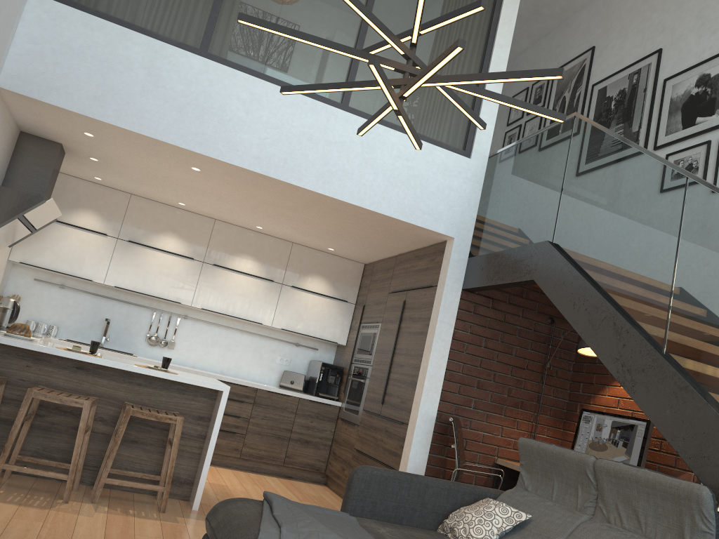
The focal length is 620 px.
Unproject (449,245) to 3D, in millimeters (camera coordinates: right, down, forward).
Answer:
(744, -201, 5173)

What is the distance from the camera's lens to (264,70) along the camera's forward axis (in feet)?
15.5

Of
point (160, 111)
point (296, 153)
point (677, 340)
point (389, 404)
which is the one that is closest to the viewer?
point (677, 340)

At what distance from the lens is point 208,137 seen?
449cm

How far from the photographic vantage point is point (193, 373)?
6033 millimetres

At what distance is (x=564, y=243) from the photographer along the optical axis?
405 centimetres

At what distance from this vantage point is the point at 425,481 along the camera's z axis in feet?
11.2

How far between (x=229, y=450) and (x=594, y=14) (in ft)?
19.3

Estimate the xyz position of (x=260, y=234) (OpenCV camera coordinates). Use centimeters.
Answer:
(-106, -37, 668)

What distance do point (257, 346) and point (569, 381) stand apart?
10.8ft

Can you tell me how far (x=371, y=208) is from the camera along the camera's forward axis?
192 inches

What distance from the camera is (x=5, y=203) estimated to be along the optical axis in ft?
15.5

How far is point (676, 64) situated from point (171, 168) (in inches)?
169

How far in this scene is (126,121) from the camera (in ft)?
14.1

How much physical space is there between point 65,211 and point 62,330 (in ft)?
3.90

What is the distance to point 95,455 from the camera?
4.25 m

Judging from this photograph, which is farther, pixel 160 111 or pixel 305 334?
pixel 305 334

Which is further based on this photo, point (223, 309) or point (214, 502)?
point (223, 309)

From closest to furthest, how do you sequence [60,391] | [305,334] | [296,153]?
[60,391]
[296,153]
[305,334]

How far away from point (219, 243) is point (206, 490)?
2602 mm

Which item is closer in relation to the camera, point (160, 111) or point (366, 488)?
point (366, 488)

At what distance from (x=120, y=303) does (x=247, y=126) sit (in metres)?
2.83

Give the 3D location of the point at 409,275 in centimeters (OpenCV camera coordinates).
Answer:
(47, 6, 577)
